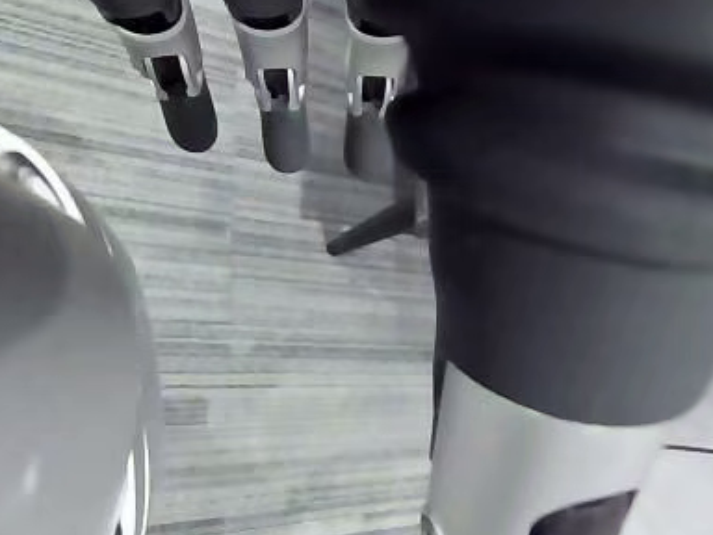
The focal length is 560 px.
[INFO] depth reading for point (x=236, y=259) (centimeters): 67
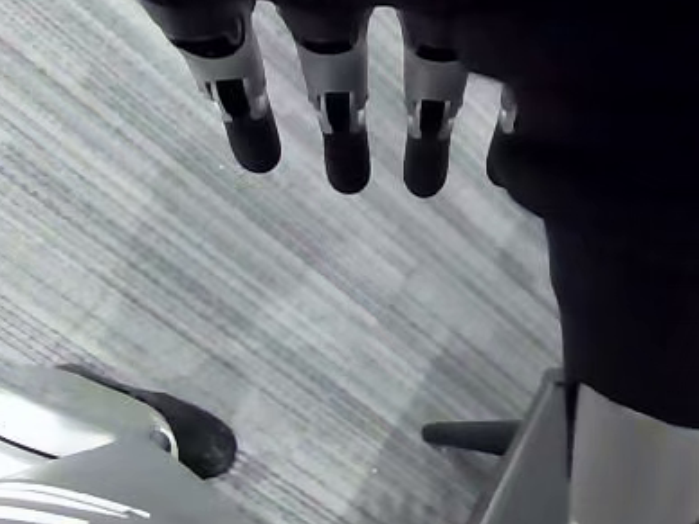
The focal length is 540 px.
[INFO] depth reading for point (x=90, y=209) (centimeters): 60
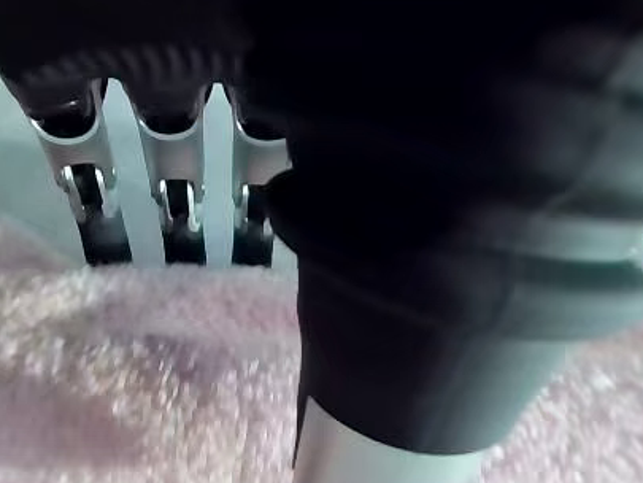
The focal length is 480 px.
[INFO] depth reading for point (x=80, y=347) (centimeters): 11
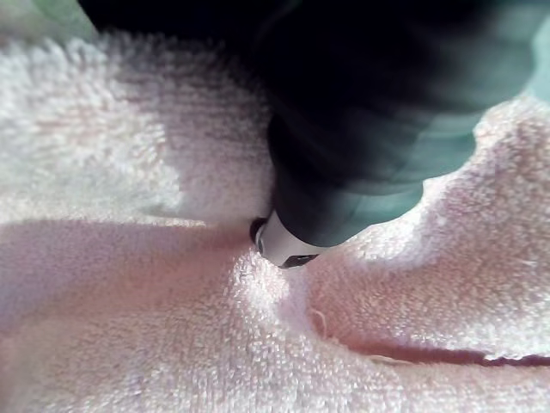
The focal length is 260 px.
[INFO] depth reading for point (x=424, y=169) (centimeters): 6
